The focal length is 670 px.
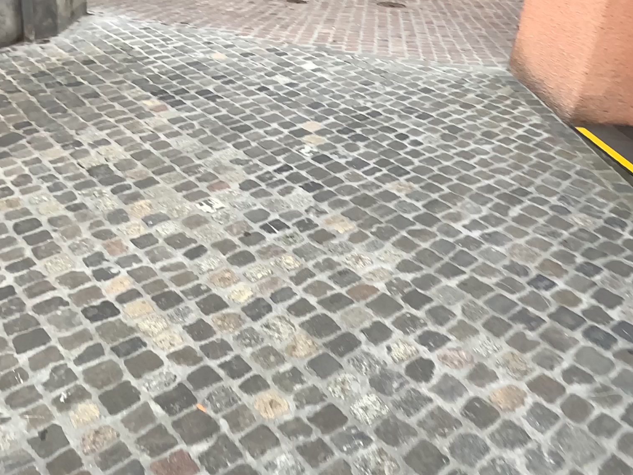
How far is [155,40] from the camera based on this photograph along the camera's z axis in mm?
4733

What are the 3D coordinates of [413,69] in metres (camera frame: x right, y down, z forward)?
(0.65, -1.13, 4.42)

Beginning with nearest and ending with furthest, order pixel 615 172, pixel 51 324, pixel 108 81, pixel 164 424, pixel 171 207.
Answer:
pixel 164 424 < pixel 51 324 < pixel 171 207 < pixel 615 172 < pixel 108 81

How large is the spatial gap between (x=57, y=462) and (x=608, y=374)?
1.57 meters

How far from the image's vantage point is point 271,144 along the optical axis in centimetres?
331

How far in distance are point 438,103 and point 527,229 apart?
1423mm

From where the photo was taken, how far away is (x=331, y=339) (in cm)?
213

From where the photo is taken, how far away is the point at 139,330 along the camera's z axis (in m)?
2.15

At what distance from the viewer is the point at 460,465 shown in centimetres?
172

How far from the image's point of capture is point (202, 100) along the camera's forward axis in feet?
12.5

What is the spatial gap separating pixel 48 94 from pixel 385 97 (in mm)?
1954

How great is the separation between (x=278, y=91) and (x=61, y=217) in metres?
1.68

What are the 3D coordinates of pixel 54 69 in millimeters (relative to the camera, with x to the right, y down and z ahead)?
(-1637, -1053, 4167)

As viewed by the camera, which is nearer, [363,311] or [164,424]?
[164,424]

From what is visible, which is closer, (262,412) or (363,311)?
(262,412)

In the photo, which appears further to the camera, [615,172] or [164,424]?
[615,172]

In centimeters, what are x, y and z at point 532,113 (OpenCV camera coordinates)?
(125, -72, 382)

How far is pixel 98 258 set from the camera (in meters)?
2.48

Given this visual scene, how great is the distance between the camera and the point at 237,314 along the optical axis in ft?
7.29

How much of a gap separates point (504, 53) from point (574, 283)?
295 cm

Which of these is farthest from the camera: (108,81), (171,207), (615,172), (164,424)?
(108,81)

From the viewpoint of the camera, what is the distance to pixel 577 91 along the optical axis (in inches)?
141

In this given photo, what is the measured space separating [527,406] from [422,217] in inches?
40.7
